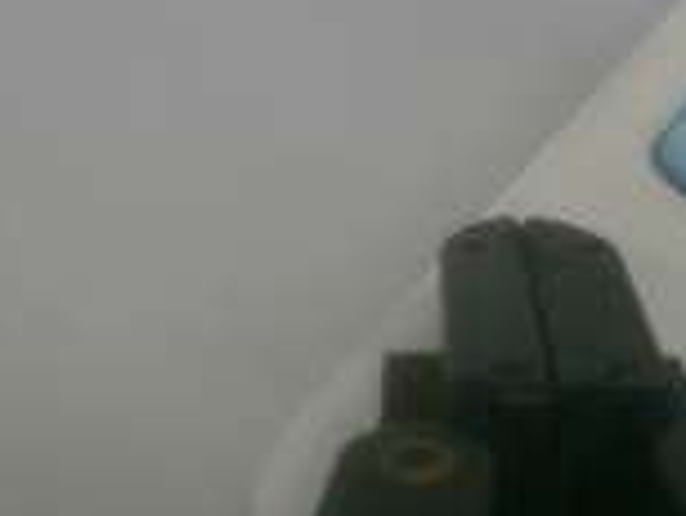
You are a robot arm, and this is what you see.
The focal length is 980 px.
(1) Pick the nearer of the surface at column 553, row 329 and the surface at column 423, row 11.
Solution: The surface at column 553, row 329 is nearer.
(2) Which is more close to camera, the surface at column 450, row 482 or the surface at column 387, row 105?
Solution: The surface at column 450, row 482 is the nearer one.
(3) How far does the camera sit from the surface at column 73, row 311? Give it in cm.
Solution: 14.5 cm, roughly.
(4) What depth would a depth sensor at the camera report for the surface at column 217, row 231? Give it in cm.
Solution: Approximately 14.8 cm.
